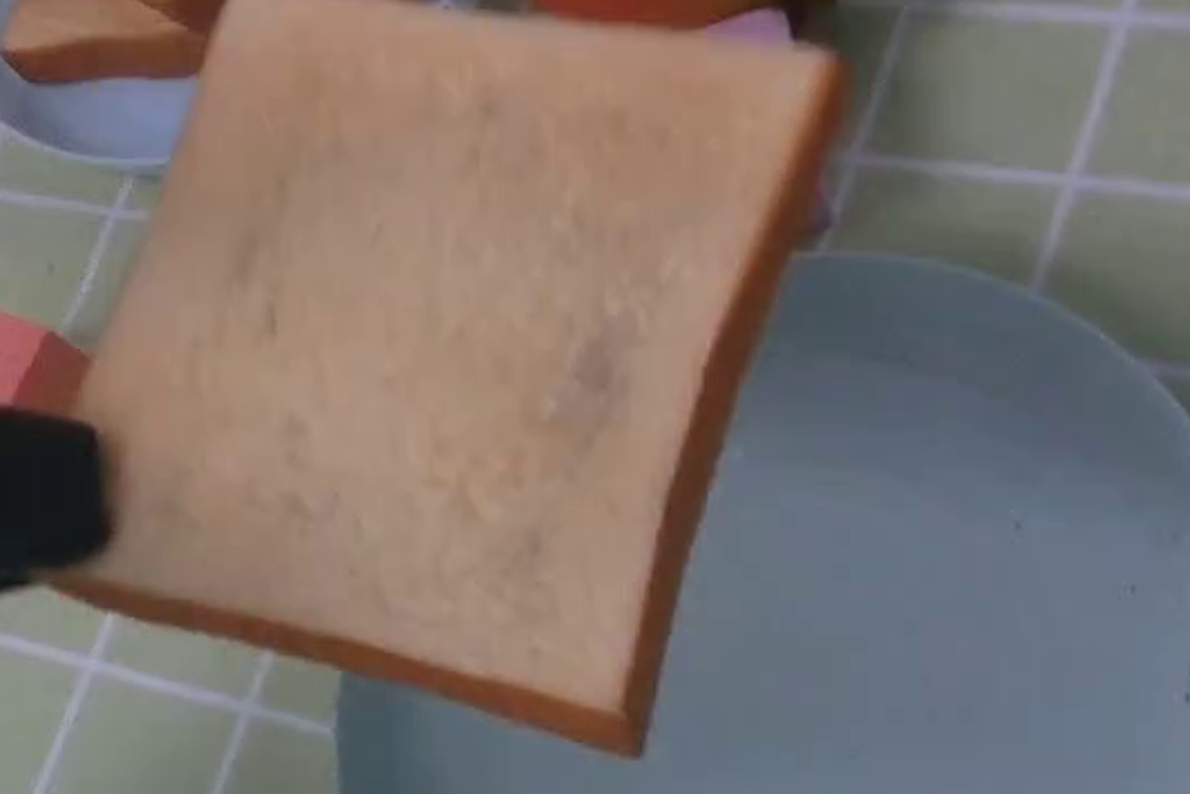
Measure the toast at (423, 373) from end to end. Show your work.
True span ~ 11.6 cm
Opposite edges: (341, 666), (524, 18)
Span in pixels = sqrt((524 - 341)**2 + (666 - 18)**2) = 673 px
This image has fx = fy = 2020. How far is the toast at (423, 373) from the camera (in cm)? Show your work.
Depth = focal length * true span / span in pixels = 2020 * 11.6 / 673 = 34.8 cm
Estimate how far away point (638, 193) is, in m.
0.33
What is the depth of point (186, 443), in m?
0.35
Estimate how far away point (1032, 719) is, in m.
0.40
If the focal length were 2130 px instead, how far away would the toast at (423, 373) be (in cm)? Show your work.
Depth = focal length * true span / span in pixels = 2130 * 11.6 / 673 = 36.7 cm
